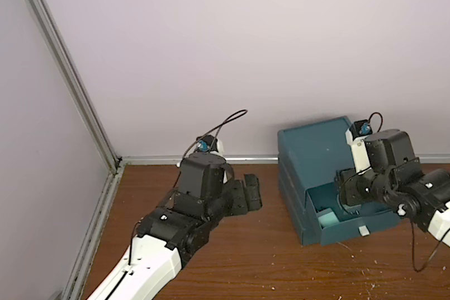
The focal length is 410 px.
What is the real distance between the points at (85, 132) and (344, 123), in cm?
72.6
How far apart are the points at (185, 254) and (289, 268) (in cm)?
47.9
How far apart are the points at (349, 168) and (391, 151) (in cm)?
13.9
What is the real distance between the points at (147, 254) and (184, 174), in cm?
13.0
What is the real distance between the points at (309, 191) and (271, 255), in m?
0.235
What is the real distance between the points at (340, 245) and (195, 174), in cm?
56.0
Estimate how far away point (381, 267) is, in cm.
100.1
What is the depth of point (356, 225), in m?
0.845
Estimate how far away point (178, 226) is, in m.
0.556
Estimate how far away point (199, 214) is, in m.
0.596
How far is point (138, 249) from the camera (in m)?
0.527
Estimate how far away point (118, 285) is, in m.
0.484
